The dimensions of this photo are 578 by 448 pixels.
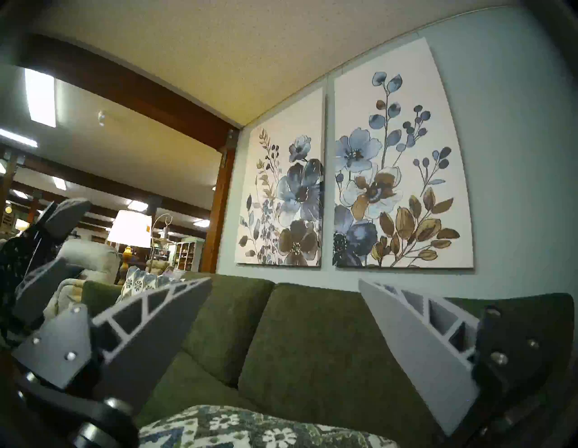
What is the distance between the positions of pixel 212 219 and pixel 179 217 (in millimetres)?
4069

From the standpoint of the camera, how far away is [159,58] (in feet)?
4.79

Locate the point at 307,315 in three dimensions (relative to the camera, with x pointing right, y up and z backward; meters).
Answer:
(0.077, -0.318, -0.736)

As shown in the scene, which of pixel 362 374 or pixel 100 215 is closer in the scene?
pixel 362 374

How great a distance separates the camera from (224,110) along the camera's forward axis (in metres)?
2.02

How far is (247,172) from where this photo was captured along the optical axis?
1.88 metres

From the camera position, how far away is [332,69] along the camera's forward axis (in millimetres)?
1478

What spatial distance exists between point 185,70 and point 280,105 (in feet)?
2.70

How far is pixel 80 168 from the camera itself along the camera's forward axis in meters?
3.52

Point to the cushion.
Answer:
(251,429)

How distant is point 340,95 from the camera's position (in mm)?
1316

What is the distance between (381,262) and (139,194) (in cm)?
490.7

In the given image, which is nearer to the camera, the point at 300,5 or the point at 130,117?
the point at 300,5

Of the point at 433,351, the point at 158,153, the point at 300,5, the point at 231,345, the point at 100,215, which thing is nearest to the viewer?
the point at 433,351

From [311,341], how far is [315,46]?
167.8cm

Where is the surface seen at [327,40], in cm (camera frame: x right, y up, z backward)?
(27.3, 117.5, -126.8)

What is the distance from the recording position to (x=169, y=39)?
1301 mm

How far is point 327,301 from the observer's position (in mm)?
722
